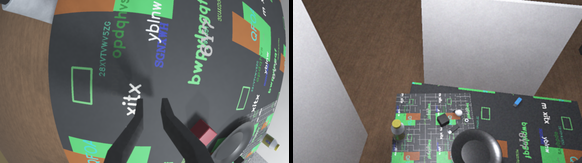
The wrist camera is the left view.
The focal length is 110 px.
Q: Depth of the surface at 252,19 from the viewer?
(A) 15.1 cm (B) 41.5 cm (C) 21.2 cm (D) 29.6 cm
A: (A)
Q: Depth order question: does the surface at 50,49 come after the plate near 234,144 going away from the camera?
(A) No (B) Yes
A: (A)
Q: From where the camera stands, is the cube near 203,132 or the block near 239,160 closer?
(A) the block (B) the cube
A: (B)
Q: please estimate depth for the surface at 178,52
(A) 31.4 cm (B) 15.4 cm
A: (B)
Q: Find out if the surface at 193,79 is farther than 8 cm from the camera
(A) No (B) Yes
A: (B)
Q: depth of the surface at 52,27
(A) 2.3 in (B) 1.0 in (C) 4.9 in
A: (C)
